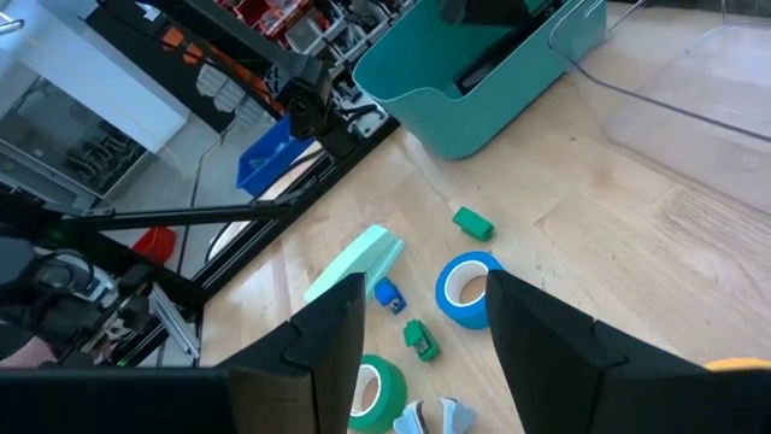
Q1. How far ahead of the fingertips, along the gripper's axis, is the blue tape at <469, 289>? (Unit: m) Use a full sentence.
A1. Along the tool axis, the blue tape at <469, 289> sits beyond the tool tip by 0.208 metres.

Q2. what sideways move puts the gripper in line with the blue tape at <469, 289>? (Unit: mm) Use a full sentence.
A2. To line the gripper up with the blue tape at <469, 289>, it needs to move 61 millimetres to the right.

